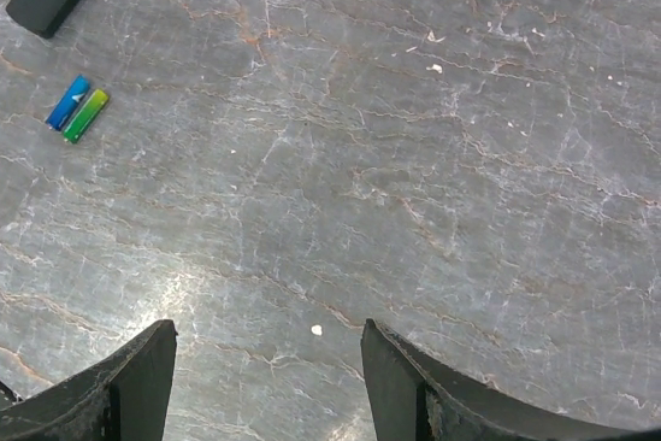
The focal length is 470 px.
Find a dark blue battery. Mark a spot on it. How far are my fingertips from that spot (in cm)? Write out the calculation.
Where the fingertips would meet: at (266, 332), depth ≈ 14.9 cm
Dark blue battery: at (63, 111), depth ≈ 33.5 cm
Ahead = object depth − fingertip depth = 33.5 − 14.9 = 18.6 cm
Right of the fingertips ≈ -14.9 cm
Down from the fingertips ≈ -13.5 cm
Distance = √(ahead² + right² + down²) = √(18.6² + (-14.9)² + (-13.5)²) = 27.4 cm
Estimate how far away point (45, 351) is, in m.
0.313
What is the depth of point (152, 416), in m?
0.123
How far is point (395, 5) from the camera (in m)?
0.342
